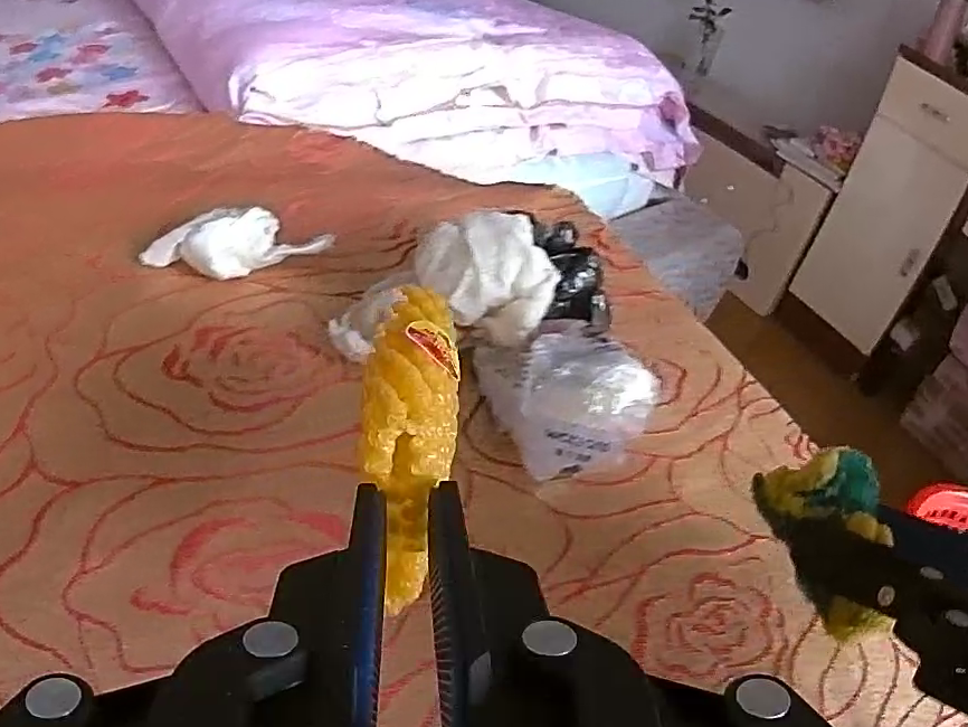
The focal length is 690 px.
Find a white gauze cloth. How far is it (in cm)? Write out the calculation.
Pixel: (227, 244)
Opposite edges: (235, 209), (238, 278)
Apparent span = √((238 − 235)² + (278 − 209)²) = 69 px
Actual span ≈ 3.0 cm
Distance from the camera = focal length × actual span ÷ apparent span = 690 × 3.0 ÷ 69 = 30.0 cm
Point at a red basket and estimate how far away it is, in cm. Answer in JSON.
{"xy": [954, 506], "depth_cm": 36.4}
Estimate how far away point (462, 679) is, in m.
0.074
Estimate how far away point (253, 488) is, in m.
0.215
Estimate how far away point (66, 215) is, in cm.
31.2
